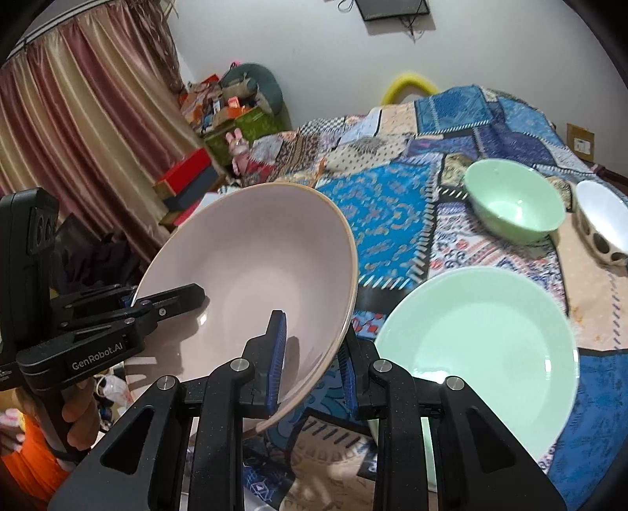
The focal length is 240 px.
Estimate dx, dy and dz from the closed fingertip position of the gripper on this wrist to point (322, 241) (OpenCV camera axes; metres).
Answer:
(0.007, -0.047, 0.002)

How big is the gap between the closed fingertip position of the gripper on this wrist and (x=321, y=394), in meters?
0.10

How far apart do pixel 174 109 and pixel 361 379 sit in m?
1.95

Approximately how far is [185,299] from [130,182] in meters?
1.59

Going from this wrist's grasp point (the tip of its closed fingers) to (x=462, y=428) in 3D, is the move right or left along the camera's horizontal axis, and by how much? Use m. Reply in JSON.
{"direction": "right", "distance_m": 0.041}

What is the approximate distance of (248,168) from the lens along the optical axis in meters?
0.98

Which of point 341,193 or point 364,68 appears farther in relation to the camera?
point 364,68

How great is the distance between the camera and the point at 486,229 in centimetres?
22.7

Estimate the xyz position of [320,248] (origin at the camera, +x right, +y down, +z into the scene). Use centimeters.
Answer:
(0.7, -0.7, 13.2)

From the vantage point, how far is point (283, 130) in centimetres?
163.5

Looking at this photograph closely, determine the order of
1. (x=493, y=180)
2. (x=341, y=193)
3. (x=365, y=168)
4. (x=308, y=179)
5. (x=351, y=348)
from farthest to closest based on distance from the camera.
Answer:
(x=308, y=179)
(x=365, y=168)
(x=341, y=193)
(x=493, y=180)
(x=351, y=348)

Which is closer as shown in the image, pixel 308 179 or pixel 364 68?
pixel 308 179

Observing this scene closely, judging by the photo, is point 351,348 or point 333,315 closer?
point 351,348

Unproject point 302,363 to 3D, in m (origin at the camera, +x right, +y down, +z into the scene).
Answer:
(-0.003, 0.053, 0.119)

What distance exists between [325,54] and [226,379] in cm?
173.1

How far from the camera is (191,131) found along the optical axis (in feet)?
4.71

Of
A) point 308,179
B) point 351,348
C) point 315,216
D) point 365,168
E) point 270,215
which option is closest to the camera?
point 351,348

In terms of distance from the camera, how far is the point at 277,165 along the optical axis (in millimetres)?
959

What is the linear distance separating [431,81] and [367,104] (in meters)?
0.47

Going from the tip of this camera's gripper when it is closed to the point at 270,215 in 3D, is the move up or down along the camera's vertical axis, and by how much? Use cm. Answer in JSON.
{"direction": "up", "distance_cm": 6.7}

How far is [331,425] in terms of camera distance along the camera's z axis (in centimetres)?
16.7

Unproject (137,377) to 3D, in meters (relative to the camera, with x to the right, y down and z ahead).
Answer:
(-0.105, 0.072, 0.110)

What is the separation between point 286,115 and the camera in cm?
160.9

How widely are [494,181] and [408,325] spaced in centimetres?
24.4

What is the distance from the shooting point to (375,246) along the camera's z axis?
29.5 centimetres

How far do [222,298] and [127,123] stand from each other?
5.915 ft

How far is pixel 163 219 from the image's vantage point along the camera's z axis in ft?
3.46
